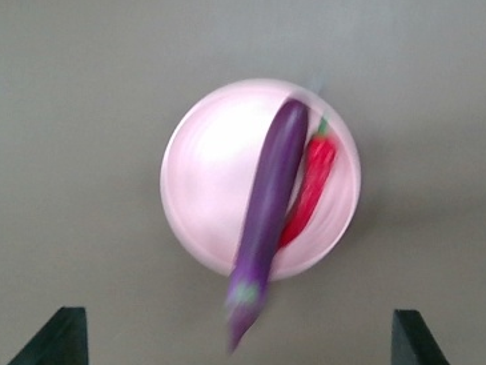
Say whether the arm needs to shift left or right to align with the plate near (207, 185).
Left
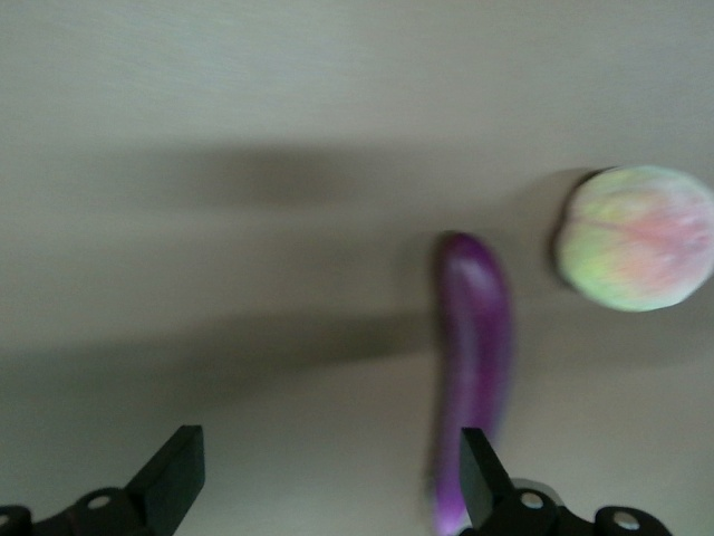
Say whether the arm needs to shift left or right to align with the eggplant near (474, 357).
Right
